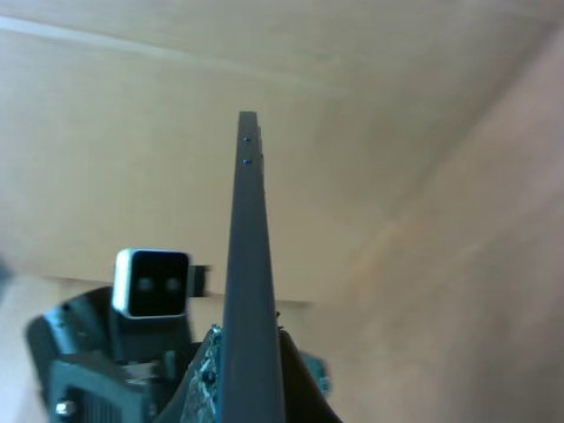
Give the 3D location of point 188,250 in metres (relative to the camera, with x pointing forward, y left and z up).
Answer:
(0.816, 0.203, -0.085)

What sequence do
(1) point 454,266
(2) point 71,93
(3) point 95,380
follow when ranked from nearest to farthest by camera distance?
1. (3) point 95,380
2. (2) point 71,93
3. (1) point 454,266

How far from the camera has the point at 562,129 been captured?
41.0 centimetres

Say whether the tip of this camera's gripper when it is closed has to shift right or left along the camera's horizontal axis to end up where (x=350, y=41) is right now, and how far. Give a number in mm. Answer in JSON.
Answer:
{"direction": "right", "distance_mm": 85}

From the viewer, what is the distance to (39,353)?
0.27 metres

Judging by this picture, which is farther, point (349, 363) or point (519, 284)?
point (349, 363)

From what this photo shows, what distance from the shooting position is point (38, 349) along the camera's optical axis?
27.0cm

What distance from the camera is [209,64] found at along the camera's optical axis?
45.8 centimetres

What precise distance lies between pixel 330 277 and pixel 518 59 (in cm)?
58.8

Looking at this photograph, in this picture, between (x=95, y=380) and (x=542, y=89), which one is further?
(x=542, y=89)

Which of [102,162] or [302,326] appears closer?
[102,162]

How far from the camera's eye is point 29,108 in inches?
19.38

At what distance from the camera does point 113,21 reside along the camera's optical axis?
0.41 meters

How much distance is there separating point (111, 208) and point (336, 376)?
58.6 cm

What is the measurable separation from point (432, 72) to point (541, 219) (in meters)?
0.21

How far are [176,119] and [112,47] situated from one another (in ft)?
0.41

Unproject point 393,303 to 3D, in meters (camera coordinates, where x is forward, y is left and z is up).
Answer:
(0.662, -0.189, -0.158)

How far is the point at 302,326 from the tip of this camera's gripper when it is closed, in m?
1.01

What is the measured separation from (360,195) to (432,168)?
13.1 cm

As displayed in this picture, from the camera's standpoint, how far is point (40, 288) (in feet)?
2.99

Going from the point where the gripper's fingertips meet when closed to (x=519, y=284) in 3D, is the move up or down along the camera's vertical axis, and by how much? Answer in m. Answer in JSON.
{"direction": "down", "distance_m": 0.047}

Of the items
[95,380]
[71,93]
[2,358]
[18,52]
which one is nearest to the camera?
[95,380]

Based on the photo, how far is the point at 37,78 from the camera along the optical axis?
45.5 cm

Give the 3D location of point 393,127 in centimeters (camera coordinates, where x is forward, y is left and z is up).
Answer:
(55.7, -15.9, 12.1)

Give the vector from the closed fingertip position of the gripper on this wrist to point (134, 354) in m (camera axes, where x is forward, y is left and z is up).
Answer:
(0.133, 0.085, -0.053)

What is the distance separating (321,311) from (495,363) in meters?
0.52

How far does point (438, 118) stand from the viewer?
0.55 meters
